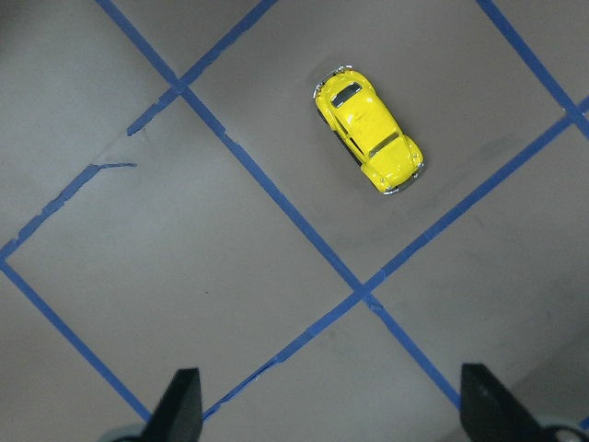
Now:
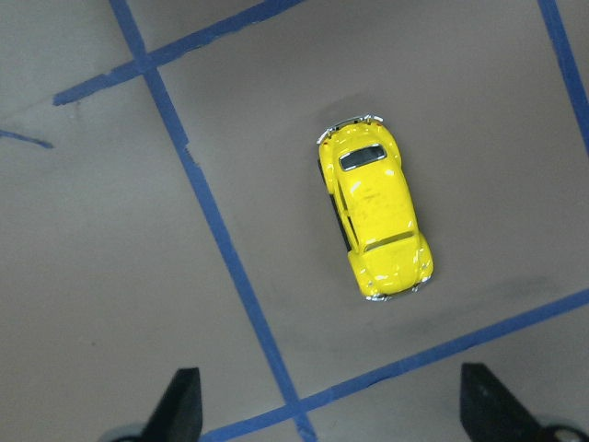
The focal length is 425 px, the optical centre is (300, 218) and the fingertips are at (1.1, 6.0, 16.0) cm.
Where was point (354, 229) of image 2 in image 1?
[357, 145]
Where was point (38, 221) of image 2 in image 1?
[143, 219]
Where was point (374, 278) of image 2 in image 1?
[384, 177]
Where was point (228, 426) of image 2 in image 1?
[319, 320]
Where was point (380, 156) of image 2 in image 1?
[357, 89]
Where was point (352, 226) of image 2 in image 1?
[355, 143]
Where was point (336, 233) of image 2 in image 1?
[346, 156]
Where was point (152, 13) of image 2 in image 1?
[173, 51]
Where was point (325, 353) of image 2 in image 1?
[369, 244]
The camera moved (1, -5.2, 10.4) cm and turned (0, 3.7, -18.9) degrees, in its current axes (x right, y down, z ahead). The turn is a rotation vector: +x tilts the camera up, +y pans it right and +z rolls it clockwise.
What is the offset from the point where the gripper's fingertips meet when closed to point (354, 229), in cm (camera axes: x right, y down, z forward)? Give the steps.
In image 1: (357, 145)
Lens distortion: small
With the camera's turn undone = (357, 145) rotated by (0, -3.7, 18.9) degrees = (350, 163)
Shift in y = 163 - 229 = -66 px
Pixels from centre = 163 - 218 = -55 px
Depth = (focal length · move down - pixels from centre · move ahead) / shift = (425 · (-5.2) - (-55) · 10.4) / (-66) = (-2210 - (-572)) / (-66) = -1638 / (-66) = 24.8 cm
Right of the camera = (x - centre x) · depth / focal length = (354 - 300) · 24.8 / 425 = 3.2 cm
Down from the camera = (y - centre y) · depth / focal length = (229 - 218) · 24.8 / 425 = 0.6 cm
From the fingertips = (right, down, depth) - fingertips = (3.2, 0.6, 24.8) - (1.1, 6.0, 16.0) = (2.1, -5.4, 8.8) cm
Between the fingers? no
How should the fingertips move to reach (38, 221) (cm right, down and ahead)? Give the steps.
In image 1: (143, 219)
Lens distortion: small
With the camera's turn undone = (143, 219) rotated by (0, -3.7, 18.9) degrees = (120, 162)
Shift in x = 120 - 38 = 82 px
Pixels from centre = 120 - 300 = -180 px
Depth = (focal length · move right - pixels from centre · move ahead) / shift = (425 · 1 - (-180) · 10.4) / 82 = (425 - (-1872)) / 82 = 2297 / 82 = 28.0 cm
Right of the camera = (x - centre x) · depth / focal length = (38 - 300) · 28.0 / 425 = -17.3 cm
Down from the camera = (y - centre y) · depth / focal length = (221 - 218) · 28.0 / 425 = 0.2 cm
From the fingertips = (right, down, depth) - fingertips = (-17.3, 0.2, 28.0) - (1.1, 6.0, 16.0) = (-18.4, -5.8, 12.0) cm
Between the fingers? no
